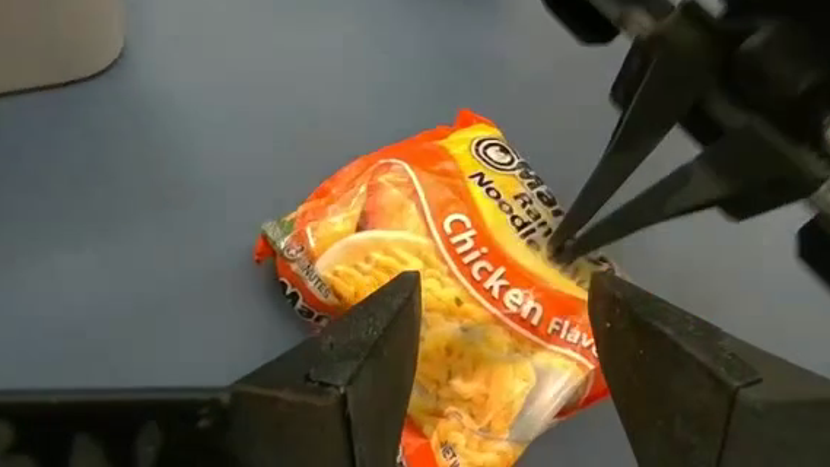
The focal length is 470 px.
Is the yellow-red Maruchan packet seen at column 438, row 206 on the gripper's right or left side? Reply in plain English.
Confirmed: left.
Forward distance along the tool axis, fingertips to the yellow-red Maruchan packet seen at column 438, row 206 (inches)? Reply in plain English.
2.3 inches forward.
